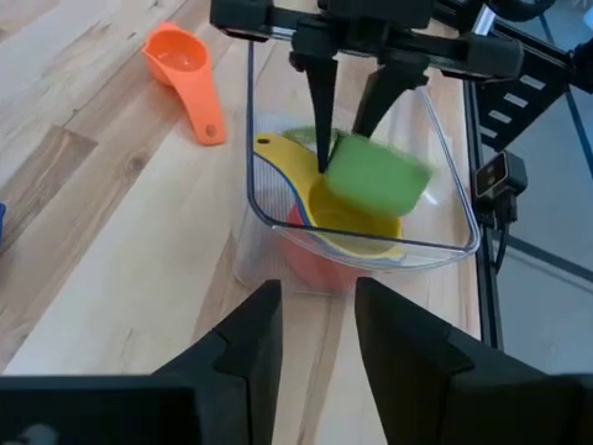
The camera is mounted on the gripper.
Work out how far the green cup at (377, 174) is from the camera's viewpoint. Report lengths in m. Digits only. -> 0.257
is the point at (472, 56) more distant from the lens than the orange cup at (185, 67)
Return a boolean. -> false
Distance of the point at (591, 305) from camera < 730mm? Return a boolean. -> false
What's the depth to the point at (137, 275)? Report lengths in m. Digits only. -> 0.278
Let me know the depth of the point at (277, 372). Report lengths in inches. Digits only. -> 3.4
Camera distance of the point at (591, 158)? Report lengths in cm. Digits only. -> 251.1
